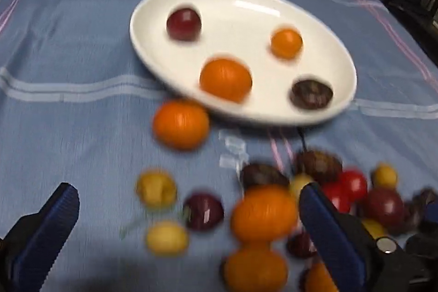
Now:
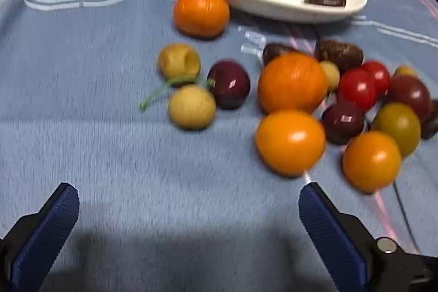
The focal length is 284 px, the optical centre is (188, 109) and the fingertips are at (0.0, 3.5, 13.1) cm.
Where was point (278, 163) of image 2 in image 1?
out of view
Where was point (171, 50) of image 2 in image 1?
[148, 180]
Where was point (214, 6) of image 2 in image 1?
[192, 123]
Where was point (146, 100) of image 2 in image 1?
[125, 228]
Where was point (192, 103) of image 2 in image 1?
[167, 242]
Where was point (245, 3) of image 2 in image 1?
[227, 112]
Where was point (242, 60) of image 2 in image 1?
[219, 180]
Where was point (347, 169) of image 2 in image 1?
[308, 289]
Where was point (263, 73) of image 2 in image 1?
[237, 206]
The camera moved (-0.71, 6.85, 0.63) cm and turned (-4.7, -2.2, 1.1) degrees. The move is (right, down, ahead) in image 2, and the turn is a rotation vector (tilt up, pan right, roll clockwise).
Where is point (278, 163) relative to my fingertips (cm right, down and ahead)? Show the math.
Match in image 1: out of view, so can't triangulate
Depth by eye ~ 13.9 cm
Right of the camera ~ 4.7 cm
Down from the camera ~ 2.8 cm
Offset = (right, down, depth) - fingertips = (4.7, 2.8, 13.9) - (0.0, 3.5, 13.1) = (4.7, -0.7, 0.8) cm
Between the fingers? maybe
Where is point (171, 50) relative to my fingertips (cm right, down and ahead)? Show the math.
Match in image 1: (148, 180)
Lens distortion: small
With the camera's turn undone = (148, 180) rotated by (4.7, 2.2, -1.1) degrees = (161, 156)
Disparity in y = 156 - 50 = 106 px
Pixels from centre = 156 - 109 = 47 px
Depth = (focal length * move down - pixels from centre * move ahead) / disparity = (284 * 6.85 - 47 * 0.63) / 106 = (1945.4 - 29.61) / 106 = 1915.79 / 106 = 18.1 cm
Right of the camera = (x - centre x) * depth / focal length = (171 - 188) * 18.1 / 284 = -1.1 cm
Down from the camera = (y - centre y) * depth / focal length = (50 - 109) * 18.1 / 284 = -3.8 cm
Offset = (right, down, depth) - fingertips = (-1.1, -3.8, 18.1) - (0.0, 3.5, 13.1) = (-1.1, -7.3, 5.0) cm
Between the fingers? no
